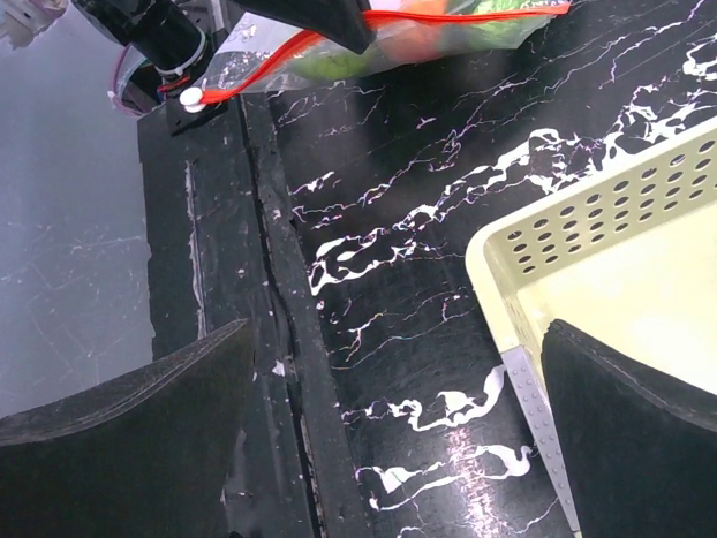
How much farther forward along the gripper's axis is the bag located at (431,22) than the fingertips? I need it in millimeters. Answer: 185 millimeters
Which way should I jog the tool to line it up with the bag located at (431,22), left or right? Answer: Right
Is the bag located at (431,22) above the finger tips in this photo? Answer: Yes
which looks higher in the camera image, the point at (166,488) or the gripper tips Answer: The gripper tips
